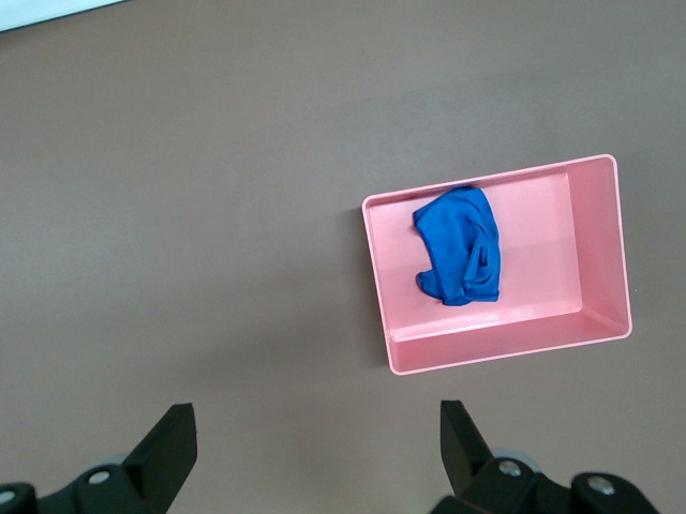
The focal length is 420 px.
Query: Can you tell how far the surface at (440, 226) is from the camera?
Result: I'd estimate 60.0 centimeters.
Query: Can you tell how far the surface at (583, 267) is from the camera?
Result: I'd estimate 61.7 centimeters.
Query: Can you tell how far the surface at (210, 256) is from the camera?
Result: I'd estimate 64.0 centimeters.
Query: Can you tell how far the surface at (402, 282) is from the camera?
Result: I'd estimate 63.7 centimeters.
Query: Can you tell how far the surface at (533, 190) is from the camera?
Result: I'd estimate 61.4 centimeters.
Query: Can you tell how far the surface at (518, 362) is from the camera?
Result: I'd estimate 65.0 centimeters.
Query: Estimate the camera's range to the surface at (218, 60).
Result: Close to 60.1 centimeters.
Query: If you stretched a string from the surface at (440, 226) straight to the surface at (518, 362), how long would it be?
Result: I'd say 25.5 centimeters.
